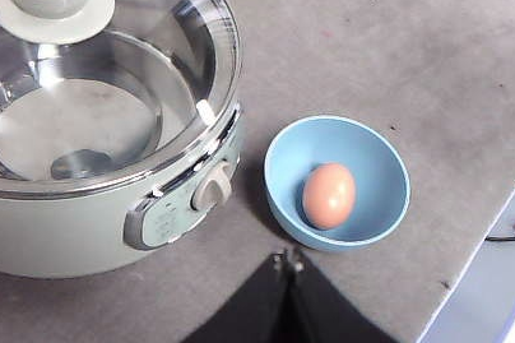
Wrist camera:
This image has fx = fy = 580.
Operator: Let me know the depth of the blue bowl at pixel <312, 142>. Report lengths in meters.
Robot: It's 0.496 meters away.
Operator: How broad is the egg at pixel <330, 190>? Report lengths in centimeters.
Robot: roughly 4.3 centimeters
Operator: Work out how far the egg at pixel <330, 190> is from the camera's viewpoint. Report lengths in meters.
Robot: It's 0.465 meters away.
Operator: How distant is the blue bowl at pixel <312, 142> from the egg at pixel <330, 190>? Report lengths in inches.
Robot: About 2.0 inches.
